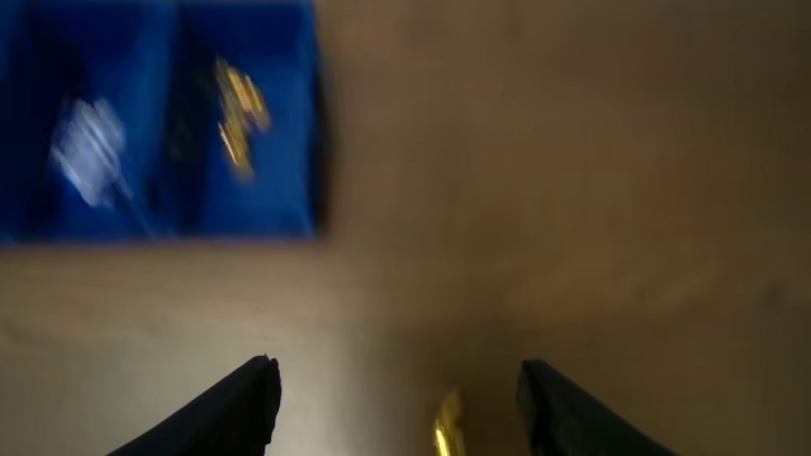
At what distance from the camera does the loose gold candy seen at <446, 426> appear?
Somewhere near 26.9 cm.
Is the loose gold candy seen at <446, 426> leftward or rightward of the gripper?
Should be right.
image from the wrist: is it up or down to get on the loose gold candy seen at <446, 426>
Down, toward the loose gold candy seen at <446, 426>.
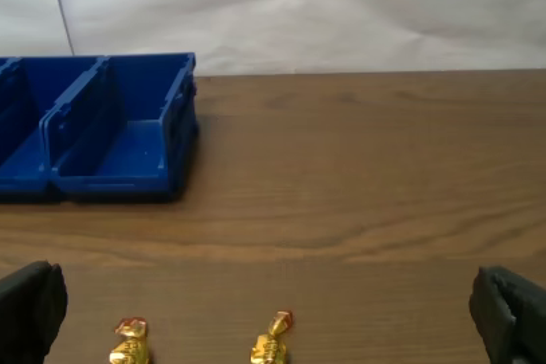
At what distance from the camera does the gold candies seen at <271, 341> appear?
Somewhere near 25.3 cm.
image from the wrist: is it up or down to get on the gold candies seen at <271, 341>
Down, toward the gold candies seen at <271, 341>.
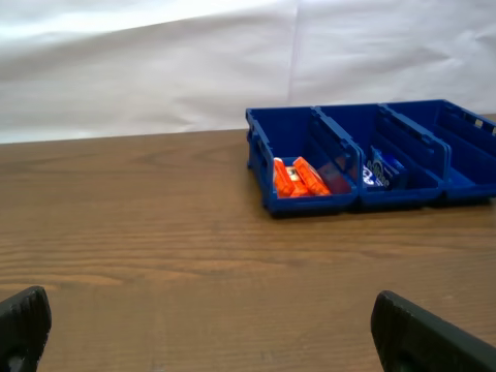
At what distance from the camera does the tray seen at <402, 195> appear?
Somewhere near 37.6 cm.
